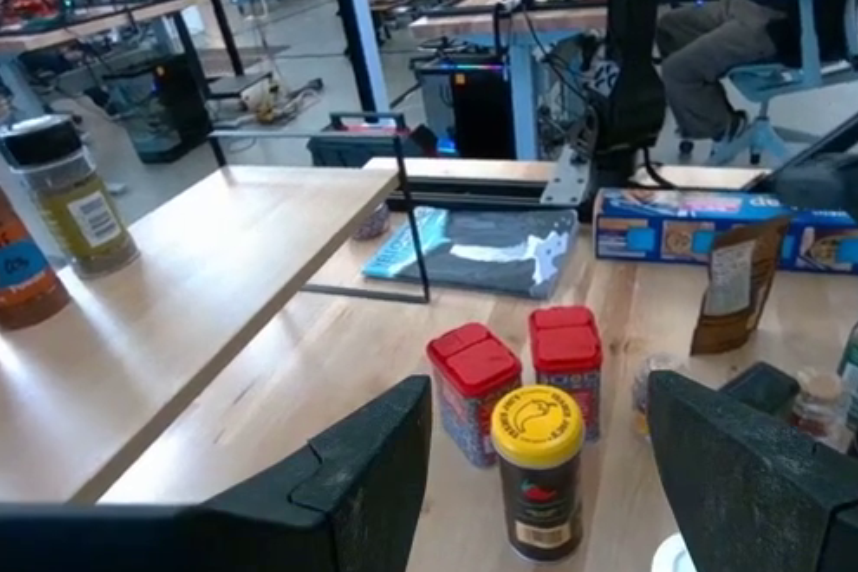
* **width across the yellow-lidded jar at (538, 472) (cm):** 4
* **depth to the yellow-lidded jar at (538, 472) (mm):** 292
